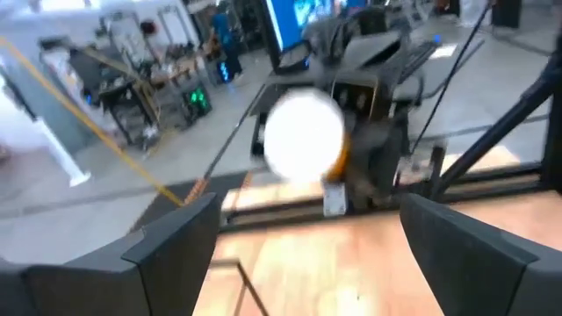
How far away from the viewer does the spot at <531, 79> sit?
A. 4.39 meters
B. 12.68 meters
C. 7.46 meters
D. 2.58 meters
D.
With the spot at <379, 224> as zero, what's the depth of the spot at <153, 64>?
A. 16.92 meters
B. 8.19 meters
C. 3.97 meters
C.
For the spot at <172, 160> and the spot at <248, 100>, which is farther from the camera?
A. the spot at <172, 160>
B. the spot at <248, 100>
B.
